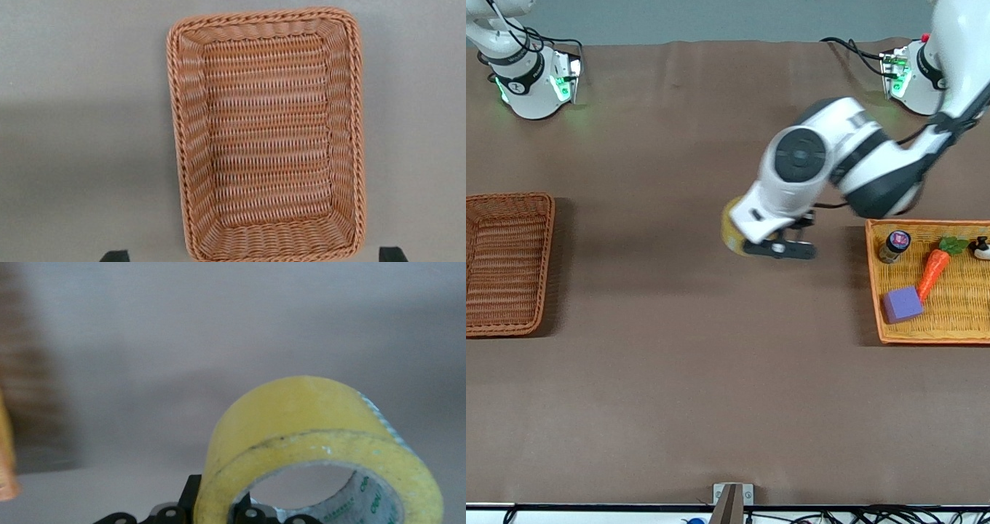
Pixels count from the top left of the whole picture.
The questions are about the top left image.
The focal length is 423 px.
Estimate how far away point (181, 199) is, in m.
0.55
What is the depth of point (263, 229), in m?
0.61
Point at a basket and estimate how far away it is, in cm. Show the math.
Pixel: (265, 135)
Edge pixels: (176, 145), (362, 131)
Span in the image = sqrt((362 - 176)^2 + (145 - 131)^2) = 187 px
Actual span ≈ 24.0 cm
Depth = focal length * actual span / span in the image = 423 * 24.0 / 187 = 54.3 cm
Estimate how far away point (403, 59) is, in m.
0.59
